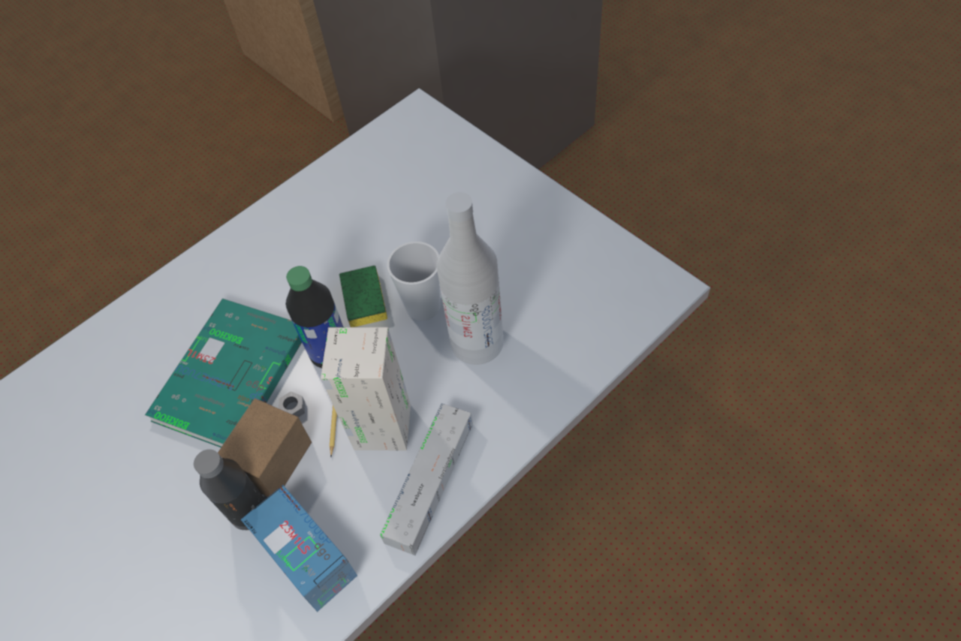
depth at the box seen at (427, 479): 104.5 centimetres
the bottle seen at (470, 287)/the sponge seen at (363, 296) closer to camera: the bottle
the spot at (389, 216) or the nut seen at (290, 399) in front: the nut seen at (290, 399)
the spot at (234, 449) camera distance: 103.9 centimetres
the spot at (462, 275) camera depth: 100.7 centimetres
